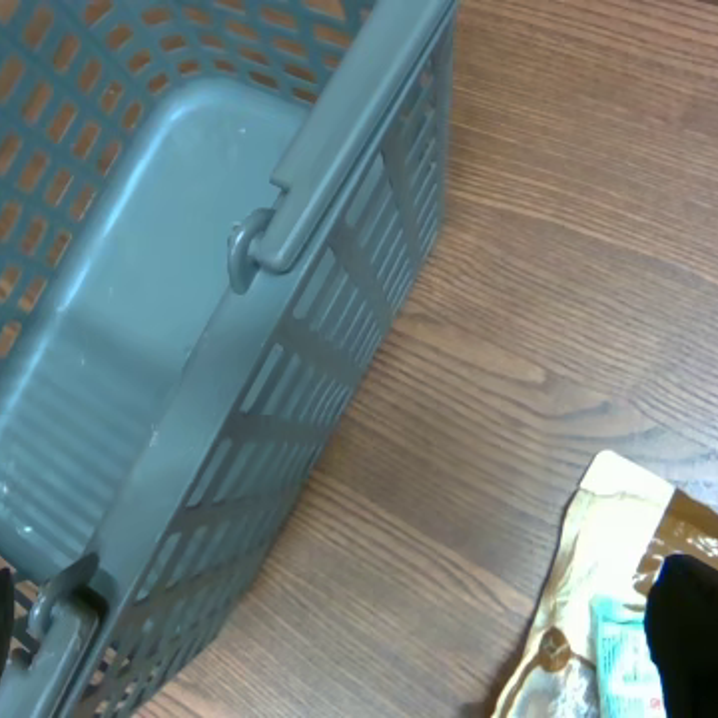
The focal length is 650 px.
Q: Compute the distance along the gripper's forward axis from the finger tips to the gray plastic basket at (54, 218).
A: 36.2 centimeters.
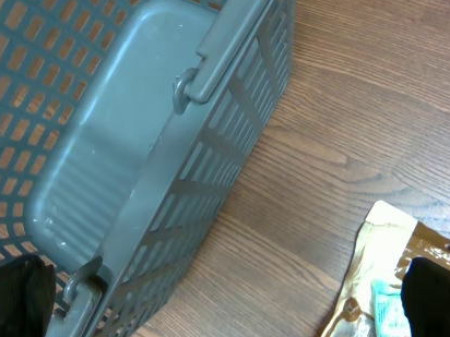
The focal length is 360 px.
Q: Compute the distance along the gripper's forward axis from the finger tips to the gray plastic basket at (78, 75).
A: 36.2 centimeters.
